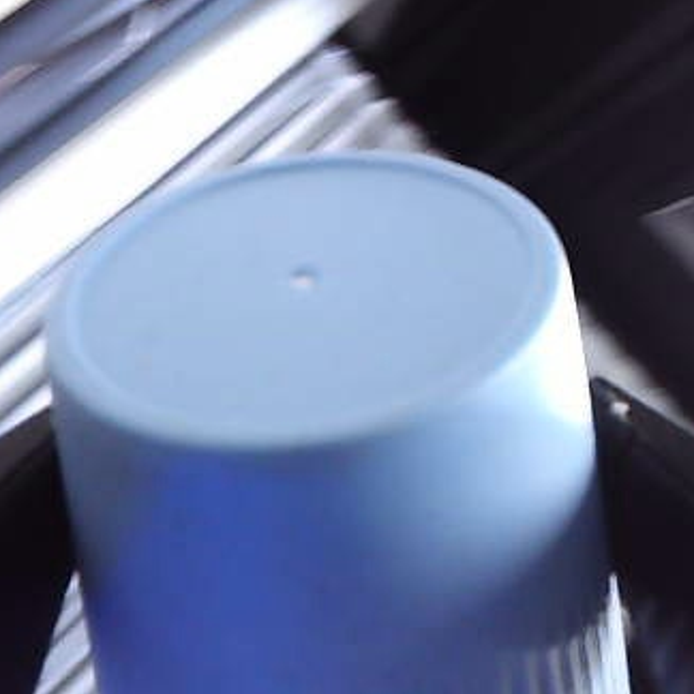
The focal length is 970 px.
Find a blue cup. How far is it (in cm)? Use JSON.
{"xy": [326, 435], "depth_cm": 8.6}
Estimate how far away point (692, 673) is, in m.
0.10
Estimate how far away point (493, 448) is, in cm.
9.1
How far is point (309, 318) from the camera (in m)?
0.10
